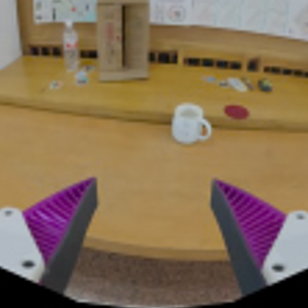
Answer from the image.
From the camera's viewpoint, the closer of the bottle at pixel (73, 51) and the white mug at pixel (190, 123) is the white mug.
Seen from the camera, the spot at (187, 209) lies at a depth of 56.6 cm.
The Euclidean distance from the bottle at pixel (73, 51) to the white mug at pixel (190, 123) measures 63.5 cm.
